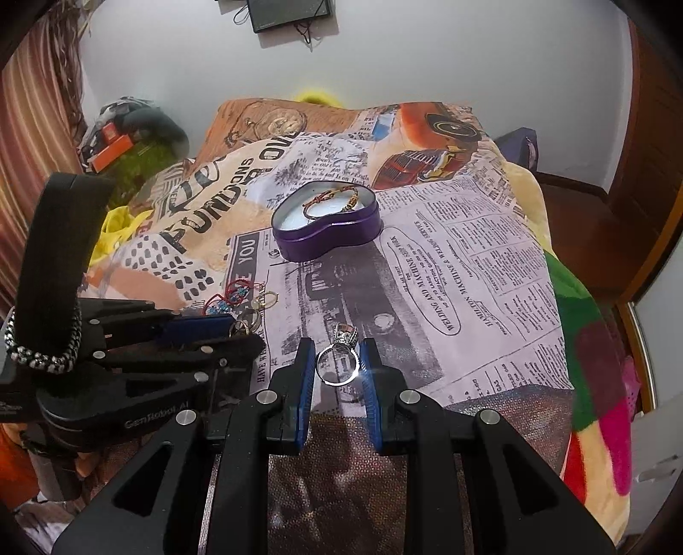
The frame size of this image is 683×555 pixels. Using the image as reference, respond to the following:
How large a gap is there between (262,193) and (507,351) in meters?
0.31

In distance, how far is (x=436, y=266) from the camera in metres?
0.20

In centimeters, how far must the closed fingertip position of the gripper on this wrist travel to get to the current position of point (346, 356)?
2.6

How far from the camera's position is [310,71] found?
1.04 meters

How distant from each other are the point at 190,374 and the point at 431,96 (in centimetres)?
149.8

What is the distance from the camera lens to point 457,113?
1.770ft

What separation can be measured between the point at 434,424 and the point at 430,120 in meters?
0.68

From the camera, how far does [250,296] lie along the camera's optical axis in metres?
0.21

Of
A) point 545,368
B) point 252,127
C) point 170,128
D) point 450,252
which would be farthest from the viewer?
point 170,128

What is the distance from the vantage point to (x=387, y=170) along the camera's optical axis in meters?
0.32

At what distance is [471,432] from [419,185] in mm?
291

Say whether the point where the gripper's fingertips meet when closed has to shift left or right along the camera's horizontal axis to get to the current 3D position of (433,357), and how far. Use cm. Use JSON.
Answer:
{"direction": "right", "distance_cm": 5.6}

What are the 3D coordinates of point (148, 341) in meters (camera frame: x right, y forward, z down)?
(-0.128, 0.147, 0.041)

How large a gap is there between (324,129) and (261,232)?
376 mm

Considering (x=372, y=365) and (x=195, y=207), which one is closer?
(x=372, y=365)

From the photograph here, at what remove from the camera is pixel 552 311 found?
15.3 centimetres

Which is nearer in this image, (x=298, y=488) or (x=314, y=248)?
(x=298, y=488)

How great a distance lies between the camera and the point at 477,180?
30.3 centimetres

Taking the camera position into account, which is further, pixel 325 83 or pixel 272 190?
pixel 325 83

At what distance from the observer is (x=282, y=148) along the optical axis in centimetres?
37.2

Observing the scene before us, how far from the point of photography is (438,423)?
0.205 ft

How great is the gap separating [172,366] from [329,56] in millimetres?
1461

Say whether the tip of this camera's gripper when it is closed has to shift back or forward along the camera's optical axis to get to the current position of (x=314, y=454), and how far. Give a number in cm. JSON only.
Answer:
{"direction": "back", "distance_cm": 1.8}

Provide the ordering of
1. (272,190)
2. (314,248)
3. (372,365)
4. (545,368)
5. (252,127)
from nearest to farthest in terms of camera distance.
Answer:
(372,365) < (545,368) < (314,248) < (272,190) < (252,127)

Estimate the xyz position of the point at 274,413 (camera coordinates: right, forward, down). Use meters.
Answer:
(-0.018, 0.072, 0.040)

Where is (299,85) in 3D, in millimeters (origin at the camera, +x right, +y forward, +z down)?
(-179, 1111, -1050)

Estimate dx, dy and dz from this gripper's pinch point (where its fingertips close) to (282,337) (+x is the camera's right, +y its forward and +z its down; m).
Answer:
(-0.035, 0.045, 0.000)
